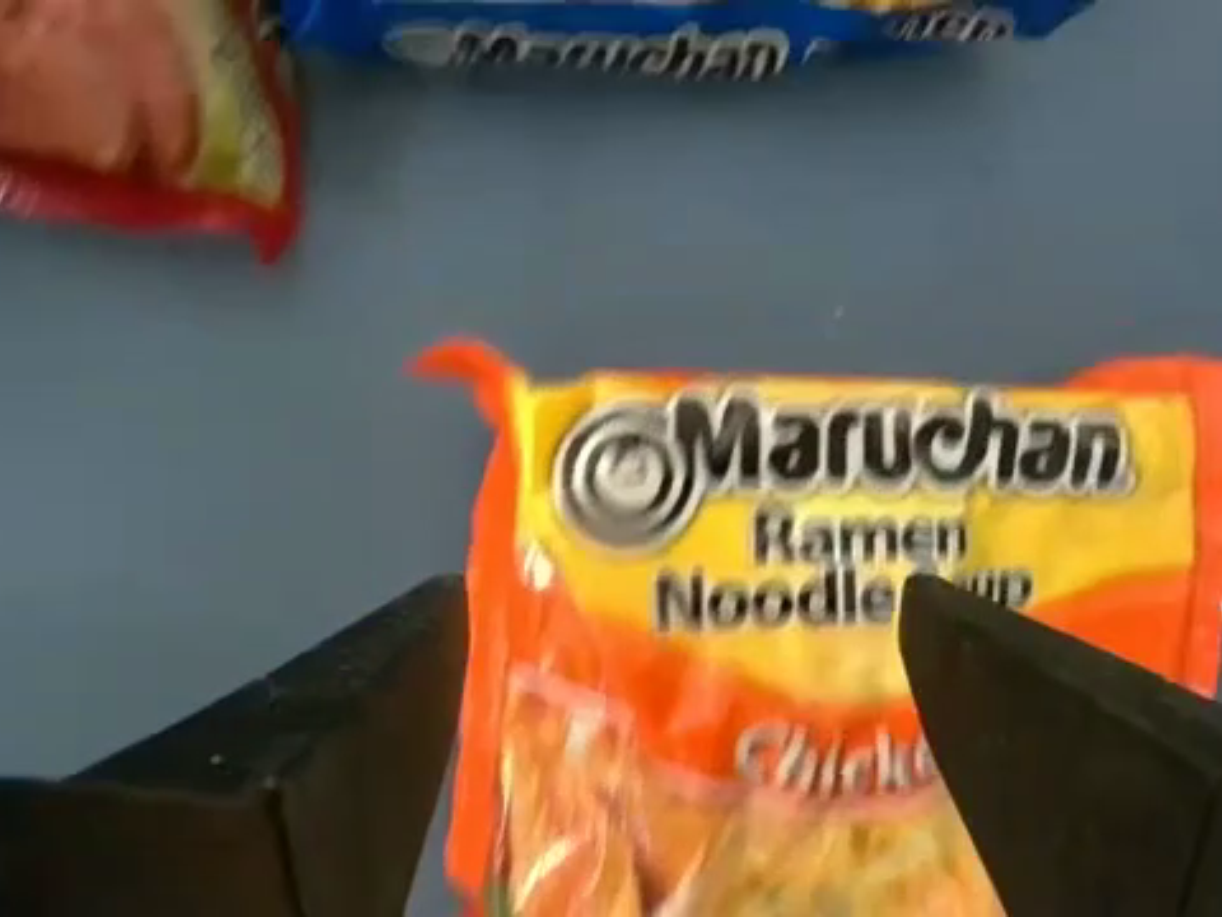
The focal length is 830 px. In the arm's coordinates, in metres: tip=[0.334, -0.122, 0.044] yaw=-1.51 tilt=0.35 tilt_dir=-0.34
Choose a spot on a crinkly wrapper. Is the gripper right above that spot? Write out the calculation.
Crinkly wrapper: at (49, 110)
Spot straight below the gripper: (668, 592)
Gap right in the image ≈ -0.088 m
Gap up in the image ≈ 0.069 m
Image right, in the arm's axes = (cos(yaw), sin(yaw)) = (cos(-1.51), sin(-1.51)) = (0.061, -0.998)
Image up, in the arm's axes = (-sin(yaw), cos(yaw)) = (0.998, 0.061)
Move = gap right · image right + gap up · image up = -0.088 · (0.061, -0.998) + 0.069 · (0.998, 0.061) = (0.063, 0.092) m
Target = tip + move = (0.334, -0.122) + (0.063, 0.092) = (0.397, -0.030) m
Length of the move = √(0.063² + 0.092²) = 0.112 m
Lined up (within 0.02 m)? 0.112 ≥ 0.02, so no
